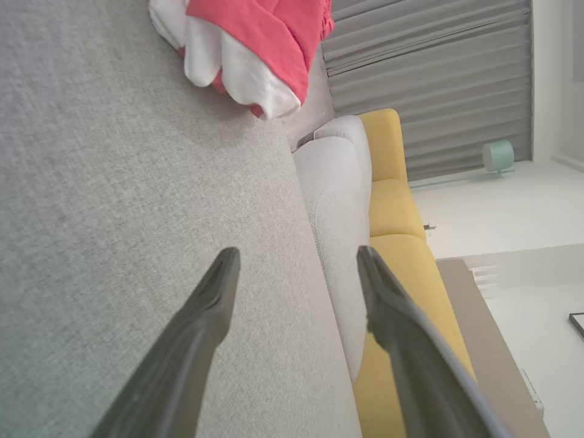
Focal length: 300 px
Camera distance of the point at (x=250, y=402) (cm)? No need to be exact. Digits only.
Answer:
20
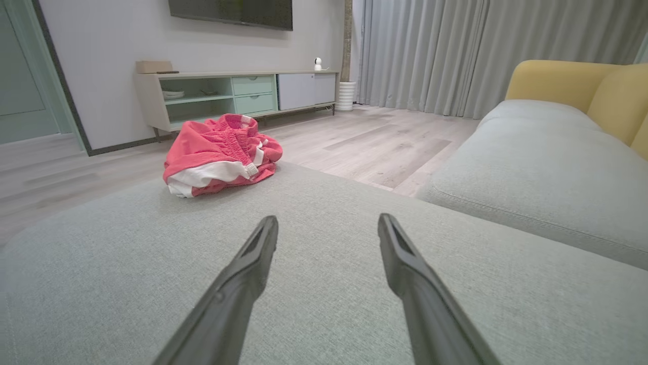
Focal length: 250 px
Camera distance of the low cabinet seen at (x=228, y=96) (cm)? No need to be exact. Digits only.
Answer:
201
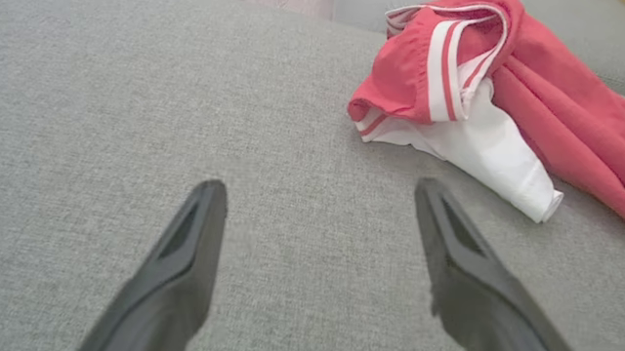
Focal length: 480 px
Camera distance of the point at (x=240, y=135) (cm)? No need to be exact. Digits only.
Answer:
27
